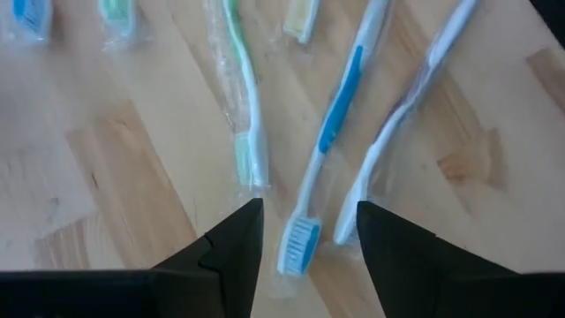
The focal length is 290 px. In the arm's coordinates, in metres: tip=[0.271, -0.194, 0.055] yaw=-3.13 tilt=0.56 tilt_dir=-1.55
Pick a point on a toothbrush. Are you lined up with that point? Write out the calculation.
Toothbrush: at (442, 44)
Going straight down, the gripper lands at: (302, 215)
Error right in the picture ≈ 0.100 m
Error up in the picture ≈ 0.118 m
Picture right, in the arm's axes = (cos(yaw), sin(yaw)) = (cos(-3.13), sin(-3.13)) = (-1.000, -0.012)
Picture up, in the arm's axes = (-sin(yaw), cos(yaw)) = (0.012, -1.000)
Move = error right * picture right + error up * picture up = 0.100 * (-1.000, -0.012) + 0.118 * (0.012, -1.000) = (-0.099, -0.119) m
Target = tip + move = (0.271, -0.194) + (-0.099, -0.119) = (0.172, -0.313) m
Length of the move = sqrt((-0.099)^2 + (-0.119)^2) = 0.155 m
Lined up (within 0.02 m)? 0.155 >= 0.02, so no
